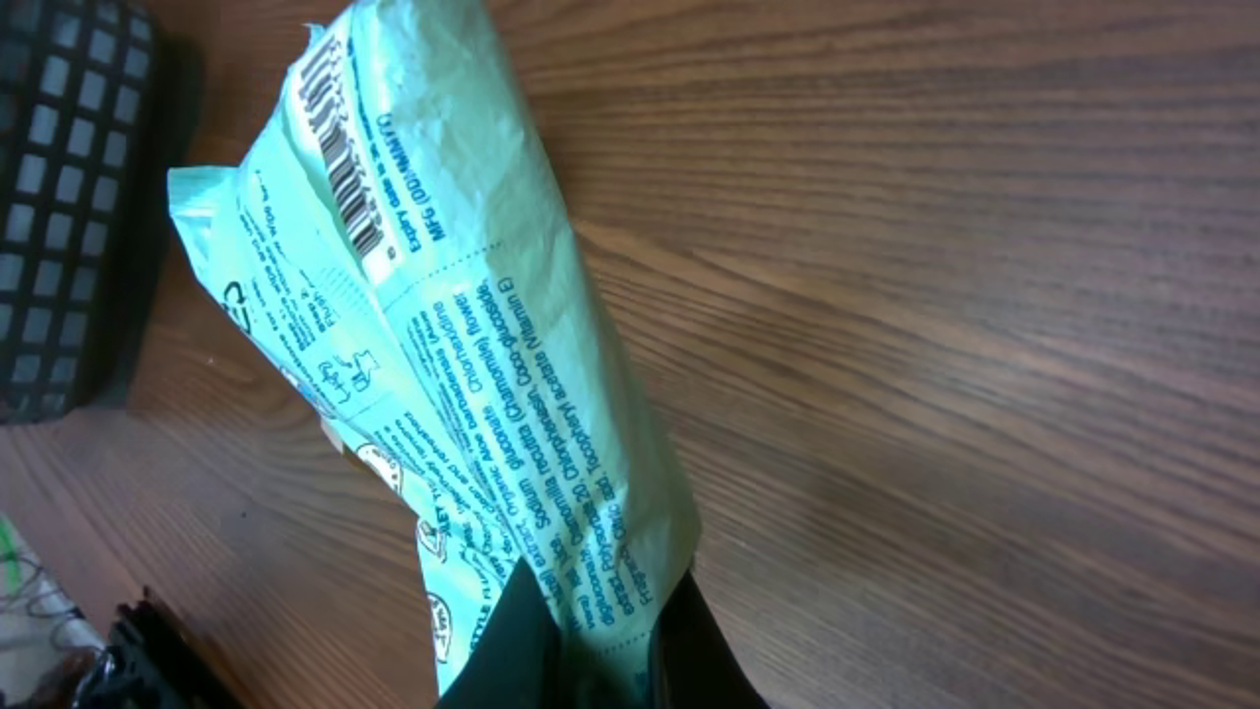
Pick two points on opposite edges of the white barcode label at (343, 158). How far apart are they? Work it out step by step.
Real size: about 2.8 cm
Endpoints: (315, 52), (377, 282)
Apparent size = sqrt((377 - 315)^2 + (282 - 52)^2) = 238 px
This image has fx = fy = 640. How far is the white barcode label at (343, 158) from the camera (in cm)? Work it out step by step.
Depth = focal length * real size / apparent size = 640 * 2.8 / 238 = 7.5 cm
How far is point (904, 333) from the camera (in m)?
0.250
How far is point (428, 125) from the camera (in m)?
0.065
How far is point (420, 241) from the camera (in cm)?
6.6
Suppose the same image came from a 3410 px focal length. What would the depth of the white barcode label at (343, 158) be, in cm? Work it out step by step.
Depth = focal length * real size / apparent size = 3410 * 2.8 / 238 = 40.1 cm
